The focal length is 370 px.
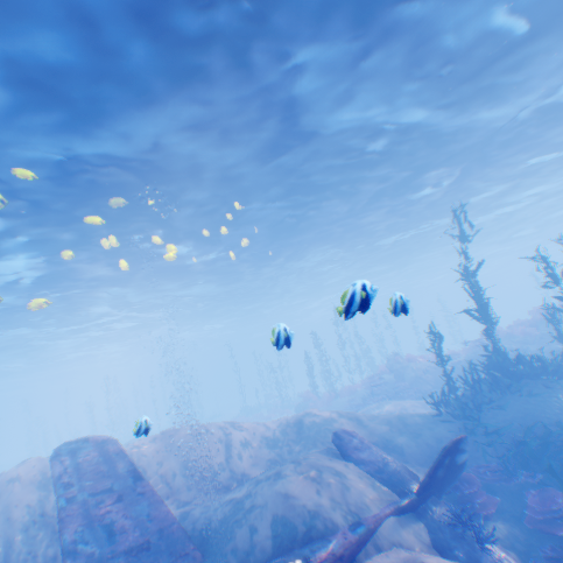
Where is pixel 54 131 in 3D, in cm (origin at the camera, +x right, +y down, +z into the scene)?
(-678, -443, 1071)

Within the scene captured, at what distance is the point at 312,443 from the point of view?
12.2m

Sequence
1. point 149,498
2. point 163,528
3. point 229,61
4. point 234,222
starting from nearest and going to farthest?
point 163,528, point 149,498, point 229,61, point 234,222

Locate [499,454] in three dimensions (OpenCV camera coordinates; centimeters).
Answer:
(630, 509, 1131)

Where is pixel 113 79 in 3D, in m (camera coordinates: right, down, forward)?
(-4.46, -5.27, 9.72)

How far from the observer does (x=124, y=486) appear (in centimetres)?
895

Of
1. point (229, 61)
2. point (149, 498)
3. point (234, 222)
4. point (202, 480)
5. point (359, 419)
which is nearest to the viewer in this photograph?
point (149, 498)

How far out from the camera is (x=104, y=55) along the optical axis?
8.99 m

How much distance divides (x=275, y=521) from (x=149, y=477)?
5448mm

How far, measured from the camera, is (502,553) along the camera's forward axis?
7629 millimetres

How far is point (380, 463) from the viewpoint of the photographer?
9.61 meters

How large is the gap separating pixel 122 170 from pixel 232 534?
39.8 ft

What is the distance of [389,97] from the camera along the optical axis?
13976 millimetres

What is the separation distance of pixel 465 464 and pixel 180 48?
45.5 ft

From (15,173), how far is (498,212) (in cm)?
3506

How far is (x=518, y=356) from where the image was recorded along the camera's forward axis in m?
13.8

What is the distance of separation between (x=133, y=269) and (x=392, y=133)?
1680 cm

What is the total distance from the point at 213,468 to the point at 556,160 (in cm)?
2669

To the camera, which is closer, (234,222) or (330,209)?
(234,222)

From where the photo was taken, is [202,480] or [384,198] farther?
[384,198]

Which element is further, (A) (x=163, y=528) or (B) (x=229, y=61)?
(B) (x=229, y=61)

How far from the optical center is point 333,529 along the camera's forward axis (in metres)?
7.44

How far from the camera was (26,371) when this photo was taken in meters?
53.2
